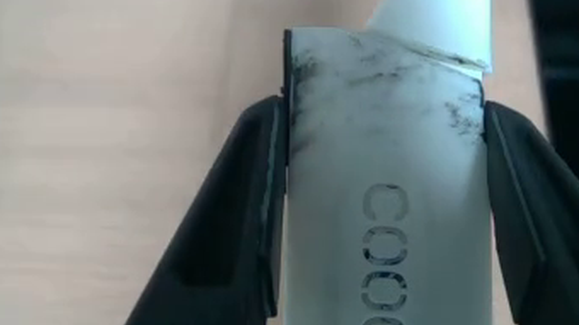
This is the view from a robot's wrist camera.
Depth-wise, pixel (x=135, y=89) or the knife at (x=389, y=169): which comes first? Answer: The knife at (x=389, y=169).
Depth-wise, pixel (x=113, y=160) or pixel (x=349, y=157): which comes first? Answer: Pixel (x=349, y=157).
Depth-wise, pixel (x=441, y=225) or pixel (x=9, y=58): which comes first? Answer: Pixel (x=441, y=225).
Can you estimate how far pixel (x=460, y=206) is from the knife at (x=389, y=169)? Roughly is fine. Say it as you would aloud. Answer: Two centimetres.
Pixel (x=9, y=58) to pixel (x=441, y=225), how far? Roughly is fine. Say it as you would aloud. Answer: Thirty-eight centimetres.
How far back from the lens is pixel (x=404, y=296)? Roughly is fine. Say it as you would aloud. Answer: Thirteen centimetres.
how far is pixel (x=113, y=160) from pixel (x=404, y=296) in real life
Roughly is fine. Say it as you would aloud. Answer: Twenty-eight centimetres.
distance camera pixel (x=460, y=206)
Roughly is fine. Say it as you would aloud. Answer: Thirteen centimetres.
